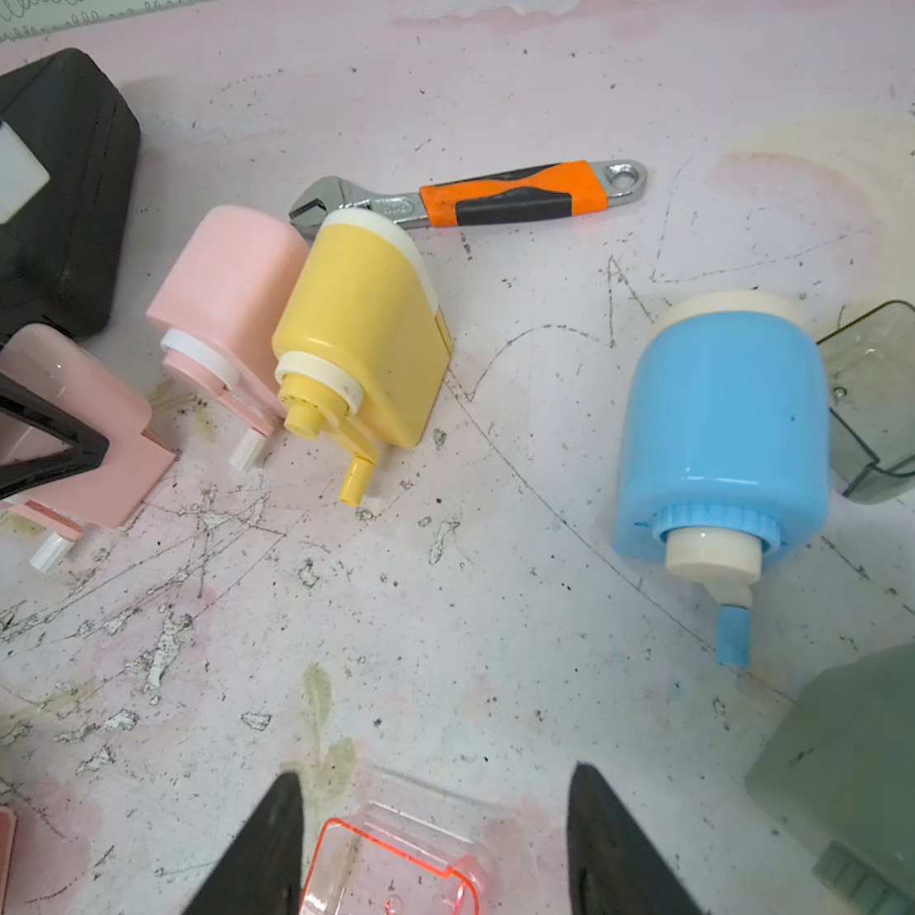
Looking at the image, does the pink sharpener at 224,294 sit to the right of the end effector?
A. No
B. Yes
A
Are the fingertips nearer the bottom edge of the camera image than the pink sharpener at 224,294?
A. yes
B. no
A
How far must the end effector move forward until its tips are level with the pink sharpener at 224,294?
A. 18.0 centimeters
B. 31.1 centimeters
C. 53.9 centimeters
A
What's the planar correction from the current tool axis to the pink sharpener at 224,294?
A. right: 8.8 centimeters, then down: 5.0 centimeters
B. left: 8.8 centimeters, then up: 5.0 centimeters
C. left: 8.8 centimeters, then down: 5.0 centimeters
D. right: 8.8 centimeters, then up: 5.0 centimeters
B
